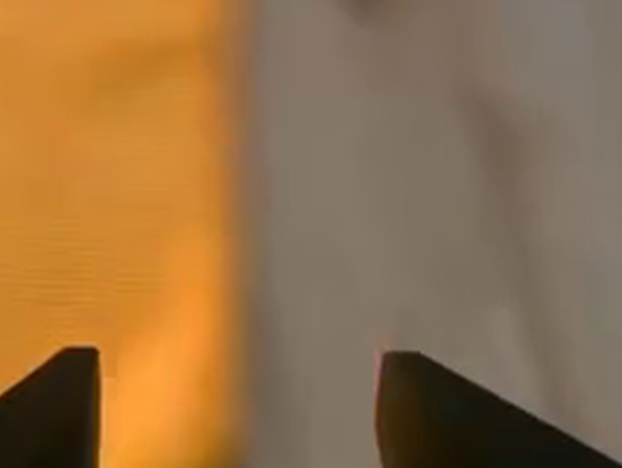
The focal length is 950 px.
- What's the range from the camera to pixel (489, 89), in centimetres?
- about 30.6 centimetres
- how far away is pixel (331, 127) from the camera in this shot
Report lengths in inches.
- about 11.1 inches
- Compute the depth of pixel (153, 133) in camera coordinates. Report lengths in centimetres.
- about 26.4 centimetres
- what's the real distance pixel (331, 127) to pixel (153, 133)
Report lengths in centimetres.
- about 5.4 centimetres
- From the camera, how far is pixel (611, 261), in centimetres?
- about 30.3 centimetres
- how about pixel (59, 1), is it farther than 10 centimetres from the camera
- yes
